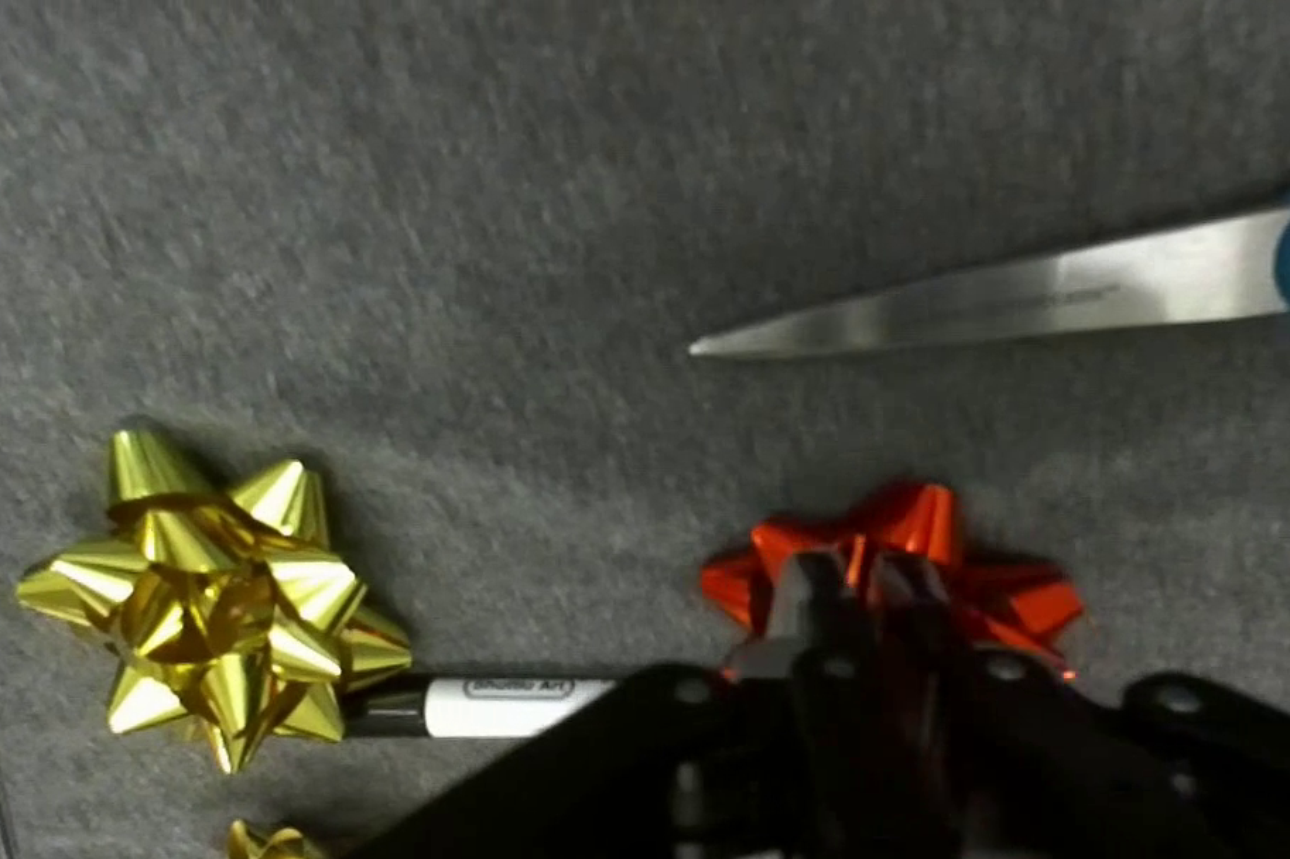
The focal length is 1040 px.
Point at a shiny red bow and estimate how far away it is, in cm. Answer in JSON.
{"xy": [1015, 602], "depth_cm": 18.2}
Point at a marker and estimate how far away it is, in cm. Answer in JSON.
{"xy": [488, 704], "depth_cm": 21.9}
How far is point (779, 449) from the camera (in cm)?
18.3
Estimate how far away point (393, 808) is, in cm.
25.9
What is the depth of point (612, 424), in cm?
18.4
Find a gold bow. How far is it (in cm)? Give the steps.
Pixel: (211, 591)
Opposite edges: (110, 456), (310, 738)
Span in the image = √((310 - 110)² + (738 - 456)²) = 346 px
Real span ≈ 6.7 cm
Depth = focal length × real span / span in the image = 1040 × 6.7 / 346 = 20.1 cm
